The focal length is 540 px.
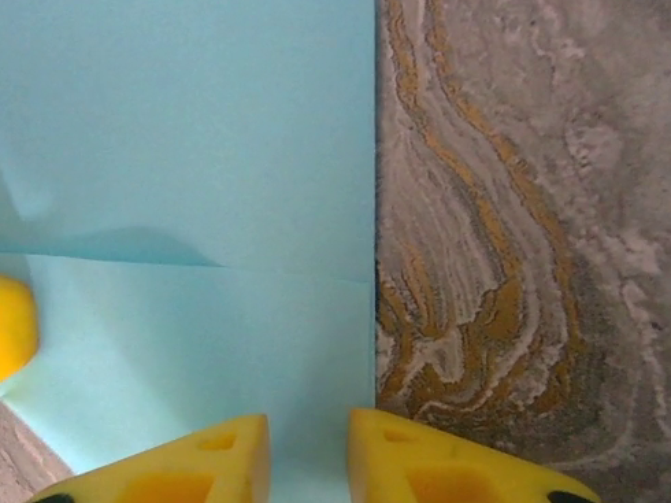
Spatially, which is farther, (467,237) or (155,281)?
(155,281)

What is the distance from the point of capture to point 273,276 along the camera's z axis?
0.098 m

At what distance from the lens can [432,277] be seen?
0.284ft

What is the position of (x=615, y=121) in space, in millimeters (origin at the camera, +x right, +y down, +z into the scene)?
(37, -17, 72)

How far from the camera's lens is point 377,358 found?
93 millimetres

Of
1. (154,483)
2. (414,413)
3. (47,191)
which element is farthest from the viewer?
(47,191)

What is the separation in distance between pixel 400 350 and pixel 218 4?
6.8 centimetres

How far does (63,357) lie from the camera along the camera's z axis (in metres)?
0.122

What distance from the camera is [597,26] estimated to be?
0.234ft

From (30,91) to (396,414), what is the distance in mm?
100

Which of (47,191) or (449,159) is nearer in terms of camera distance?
(449,159)

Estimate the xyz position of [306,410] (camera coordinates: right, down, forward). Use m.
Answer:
(-0.006, 0.030, 0.100)

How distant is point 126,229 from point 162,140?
0.020m

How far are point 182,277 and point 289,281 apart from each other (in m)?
0.023

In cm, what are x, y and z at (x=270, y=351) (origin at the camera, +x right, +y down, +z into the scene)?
(-1.2, 1.9, 10.1)

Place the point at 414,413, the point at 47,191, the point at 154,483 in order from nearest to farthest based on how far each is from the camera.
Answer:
the point at 154,483, the point at 414,413, the point at 47,191

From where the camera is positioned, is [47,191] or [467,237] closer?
[467,237]

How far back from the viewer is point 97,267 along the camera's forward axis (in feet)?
0.367

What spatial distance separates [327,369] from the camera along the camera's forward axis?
97 millimetres

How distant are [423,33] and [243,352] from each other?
65 mm

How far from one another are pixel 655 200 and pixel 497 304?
25 millimetres

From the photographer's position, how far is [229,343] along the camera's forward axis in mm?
104

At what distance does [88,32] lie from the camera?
102 millimetres
